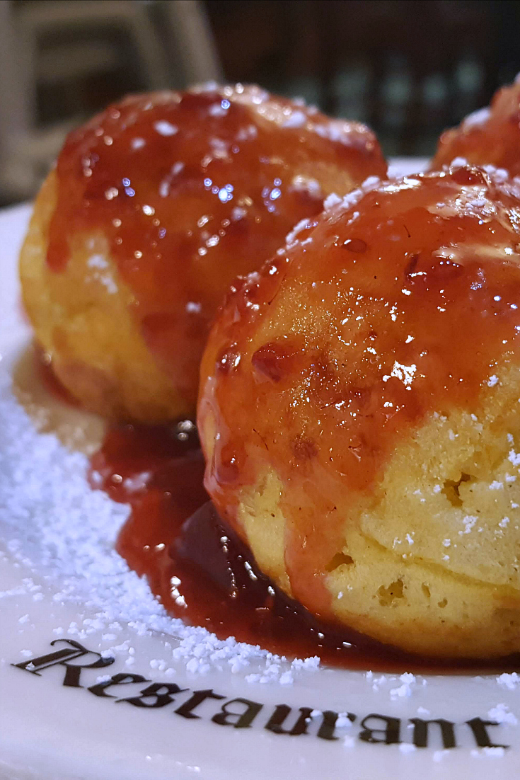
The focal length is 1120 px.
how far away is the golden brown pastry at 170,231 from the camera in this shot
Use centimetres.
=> About 14.0 centimetres
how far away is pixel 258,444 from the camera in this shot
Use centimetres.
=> About 11.2 centimetres
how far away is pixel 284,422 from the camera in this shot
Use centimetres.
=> About 10.9 centimetres
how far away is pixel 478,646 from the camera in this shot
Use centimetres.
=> About 10.7 centimetres
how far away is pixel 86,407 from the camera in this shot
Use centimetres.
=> About 15.6 centimetres
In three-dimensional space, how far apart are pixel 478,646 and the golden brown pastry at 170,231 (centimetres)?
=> About 6.4 centimetres
